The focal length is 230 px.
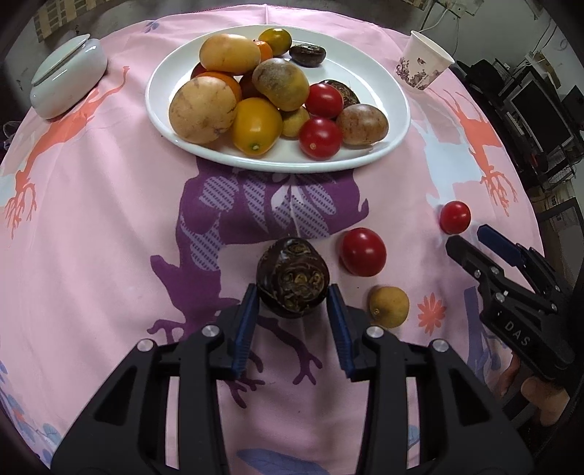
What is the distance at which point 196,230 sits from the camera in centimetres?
13.7

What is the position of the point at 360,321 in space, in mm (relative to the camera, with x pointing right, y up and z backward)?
(29, -37, -86)

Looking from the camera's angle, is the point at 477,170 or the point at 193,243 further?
the point at 477,170

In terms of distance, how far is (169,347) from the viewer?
0.071 m

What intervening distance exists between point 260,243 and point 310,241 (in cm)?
3.3

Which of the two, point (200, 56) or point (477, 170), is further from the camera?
point (477, 170)

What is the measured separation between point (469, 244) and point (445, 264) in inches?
1.75

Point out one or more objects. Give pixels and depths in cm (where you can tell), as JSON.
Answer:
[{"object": "small yellow fruit", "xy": [388, 306], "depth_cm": 12.6}, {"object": "dark wrinkled fruit", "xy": [292, 279], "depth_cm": 11.1}, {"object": "white lidded jar", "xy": [65, 80]}, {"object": "white plate", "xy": [365, 61], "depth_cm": 20.9}, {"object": "red tomato", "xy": [362, 251], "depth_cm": 13.1}]

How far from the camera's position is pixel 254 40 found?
17.0 centimetres

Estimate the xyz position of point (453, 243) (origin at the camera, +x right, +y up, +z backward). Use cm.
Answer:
(12.2, -0.8, -13.8)

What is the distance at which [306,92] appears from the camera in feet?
0.419

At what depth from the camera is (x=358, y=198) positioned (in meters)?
0.167

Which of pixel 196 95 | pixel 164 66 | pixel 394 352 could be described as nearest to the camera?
pixel 394 352

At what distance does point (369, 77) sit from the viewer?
20.9 cm

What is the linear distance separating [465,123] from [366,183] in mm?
251

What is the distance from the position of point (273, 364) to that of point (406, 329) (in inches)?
3.90

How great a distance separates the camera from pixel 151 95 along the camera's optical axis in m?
0.134

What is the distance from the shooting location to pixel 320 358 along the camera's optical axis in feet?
0.413
